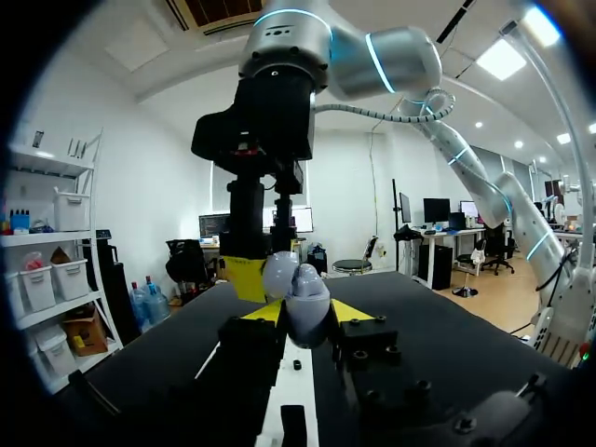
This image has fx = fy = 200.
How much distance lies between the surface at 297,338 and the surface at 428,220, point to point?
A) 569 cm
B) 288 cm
B) 288 cm

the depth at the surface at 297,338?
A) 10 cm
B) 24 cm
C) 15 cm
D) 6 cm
A) 10 cm

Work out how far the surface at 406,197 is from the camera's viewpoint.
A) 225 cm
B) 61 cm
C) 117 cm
A) 225 cm

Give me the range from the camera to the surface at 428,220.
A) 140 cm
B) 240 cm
B) 240 cm

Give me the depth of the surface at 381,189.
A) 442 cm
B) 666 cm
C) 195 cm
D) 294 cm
D) 294 cm

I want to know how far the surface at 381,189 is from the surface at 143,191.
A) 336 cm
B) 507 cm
A) 336 cm

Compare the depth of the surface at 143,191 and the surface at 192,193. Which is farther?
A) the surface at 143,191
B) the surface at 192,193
B) the surface at 192,193

